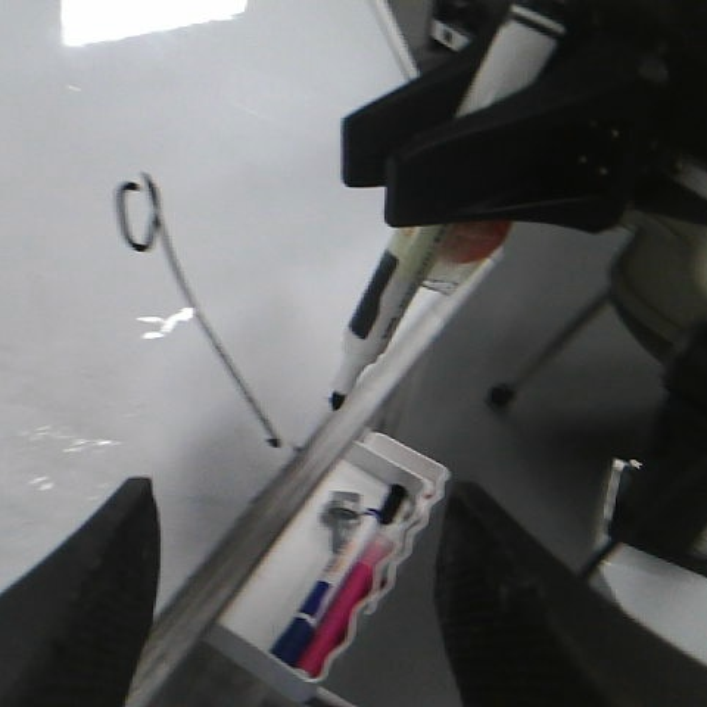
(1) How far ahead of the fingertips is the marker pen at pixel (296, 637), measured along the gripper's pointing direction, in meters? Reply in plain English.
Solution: About 0.260 meters, forward only.
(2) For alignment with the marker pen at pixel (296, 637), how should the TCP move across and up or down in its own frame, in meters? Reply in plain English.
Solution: I'd say 0.002 meters left and 0.270 meters down.
